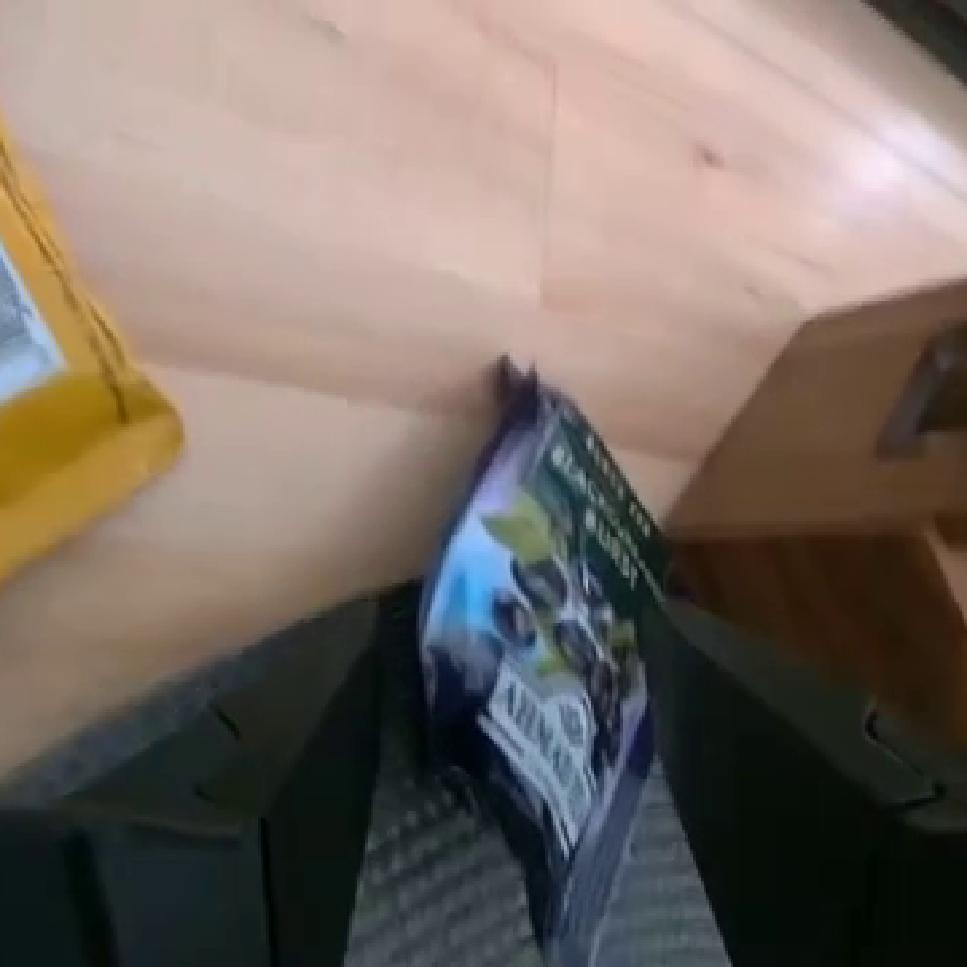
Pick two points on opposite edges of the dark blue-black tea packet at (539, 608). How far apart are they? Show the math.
Real size ≈ 7.5 cm
Edges: (526, 878), (551, 387)
Apparent size = √((551 − 526)² + (878 − 387)²) = 492 px
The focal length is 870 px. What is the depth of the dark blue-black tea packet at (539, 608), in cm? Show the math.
Distance = focal length × real size ÷ apparent size = 870 × 7.5 ÷ 492 = 13.3 cm
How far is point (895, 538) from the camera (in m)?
0.132
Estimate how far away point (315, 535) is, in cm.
12.6
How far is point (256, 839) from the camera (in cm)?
5.7
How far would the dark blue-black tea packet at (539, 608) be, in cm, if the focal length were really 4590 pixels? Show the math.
Distance = focal length × real size ÷ apparent size = 4590 × 7.5 ÷ 492 = 70.0 cm
